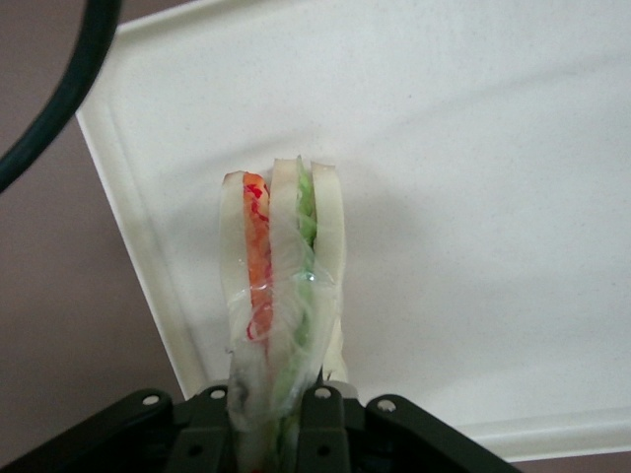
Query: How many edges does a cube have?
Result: Twelve edges
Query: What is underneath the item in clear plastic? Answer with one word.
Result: Tray
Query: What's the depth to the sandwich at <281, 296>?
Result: Maybe 13.7 cm.
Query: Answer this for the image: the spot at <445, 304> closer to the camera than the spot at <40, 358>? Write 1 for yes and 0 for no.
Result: 1
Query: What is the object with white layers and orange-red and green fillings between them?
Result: It is a sandwich in clear plastic wrap.
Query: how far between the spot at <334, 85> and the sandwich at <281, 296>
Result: It's about 10.5 cm.
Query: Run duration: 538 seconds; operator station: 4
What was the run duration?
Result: The run duration was 538 seconds.
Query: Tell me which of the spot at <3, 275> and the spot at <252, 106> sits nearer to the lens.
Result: The closer one is the spot at <252, 106>.
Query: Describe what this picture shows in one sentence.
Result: A black gripper is at a sandwich wrapped in clear plastic, over a whitish tray on a brownish surface.
